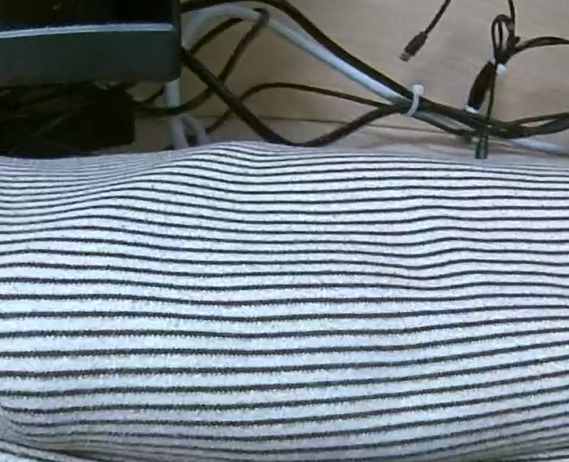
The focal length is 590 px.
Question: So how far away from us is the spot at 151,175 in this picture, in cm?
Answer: Roughly 15.4 cm from the viewpoint.

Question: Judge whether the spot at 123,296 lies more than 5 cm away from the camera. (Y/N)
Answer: Y

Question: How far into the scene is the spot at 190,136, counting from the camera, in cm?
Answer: About 30.8 cm from the camera.

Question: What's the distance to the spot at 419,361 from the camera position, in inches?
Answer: 5.4 in or so.

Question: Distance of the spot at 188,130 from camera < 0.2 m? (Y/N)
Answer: N

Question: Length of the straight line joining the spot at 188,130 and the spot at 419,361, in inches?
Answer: It's about 8.0 in.

